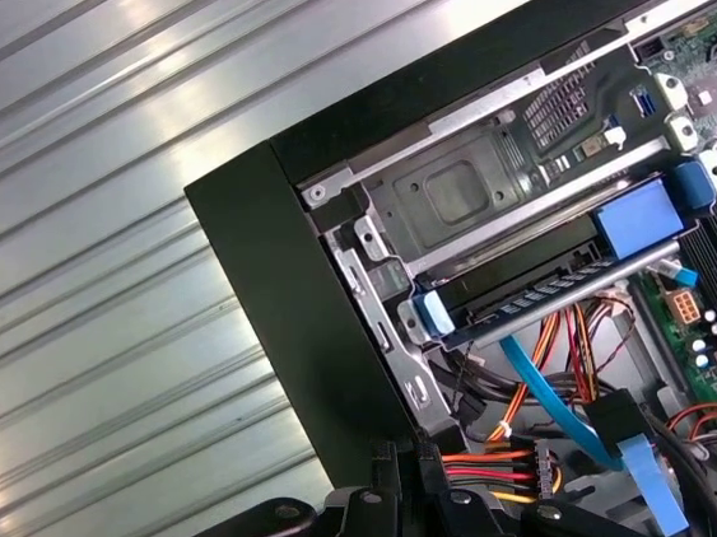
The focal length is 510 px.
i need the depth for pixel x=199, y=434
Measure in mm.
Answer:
roughly 362 mm
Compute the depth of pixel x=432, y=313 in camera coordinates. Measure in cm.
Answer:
roughly 18.1 cm
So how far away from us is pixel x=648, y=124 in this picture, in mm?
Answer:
roughly 193 mm
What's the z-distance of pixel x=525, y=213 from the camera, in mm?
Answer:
roughly 187 mm
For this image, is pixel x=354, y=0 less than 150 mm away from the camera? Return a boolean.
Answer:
false
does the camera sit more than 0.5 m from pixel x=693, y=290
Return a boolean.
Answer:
false
